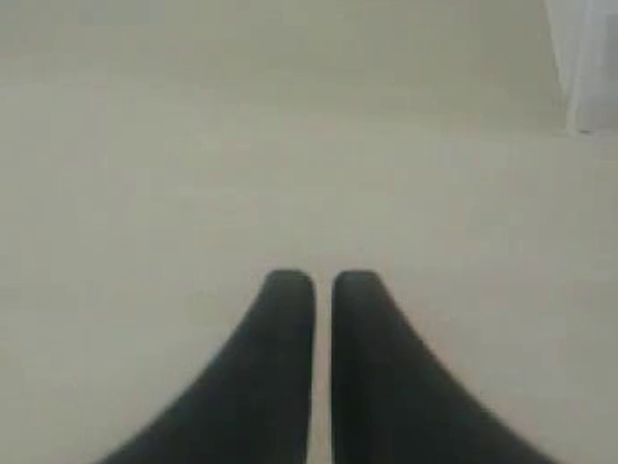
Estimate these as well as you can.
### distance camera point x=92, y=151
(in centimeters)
44.4 cm

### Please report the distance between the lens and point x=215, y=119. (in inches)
18.1 in

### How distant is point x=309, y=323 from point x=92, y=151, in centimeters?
36.4 cm

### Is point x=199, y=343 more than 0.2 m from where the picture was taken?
Yes

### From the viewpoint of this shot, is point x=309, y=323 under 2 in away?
No

